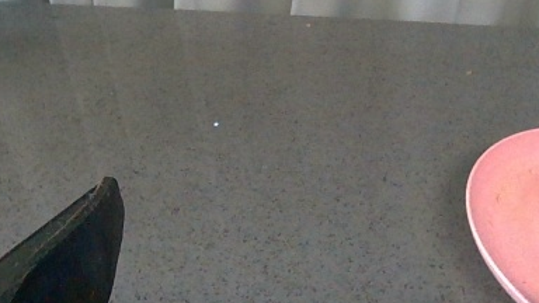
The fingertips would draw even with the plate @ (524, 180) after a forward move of 0.277 m.
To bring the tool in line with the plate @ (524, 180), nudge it right.
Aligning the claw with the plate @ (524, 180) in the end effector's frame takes 0.182 m right and 0.226 m down.
